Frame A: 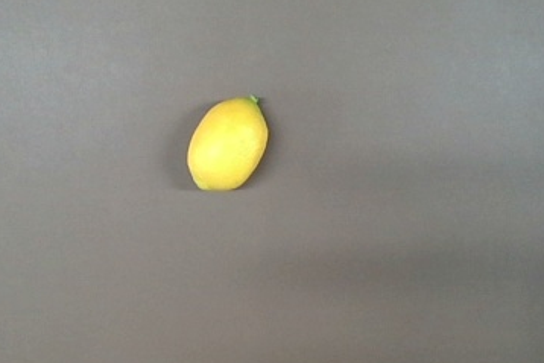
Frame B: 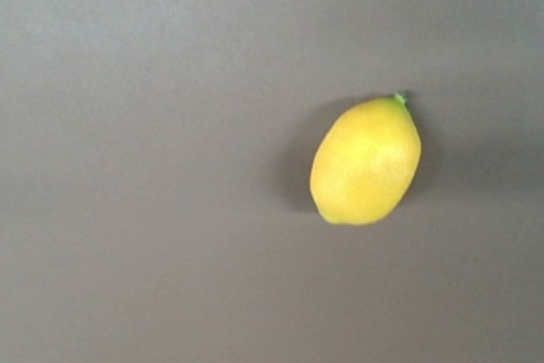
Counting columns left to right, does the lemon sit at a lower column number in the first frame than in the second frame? yes
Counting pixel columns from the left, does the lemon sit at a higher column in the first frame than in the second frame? no
